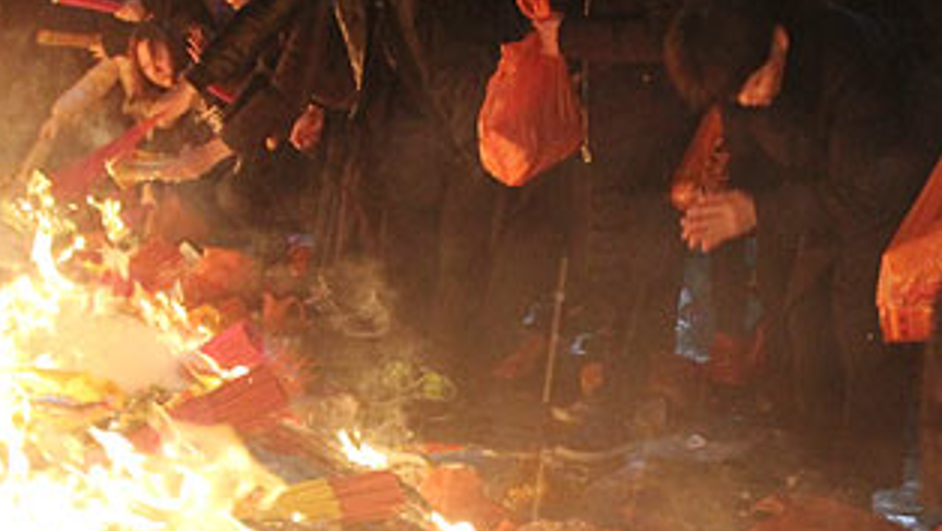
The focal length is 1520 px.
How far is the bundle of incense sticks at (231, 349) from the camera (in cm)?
586.3
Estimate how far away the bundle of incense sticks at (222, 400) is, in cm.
480.5
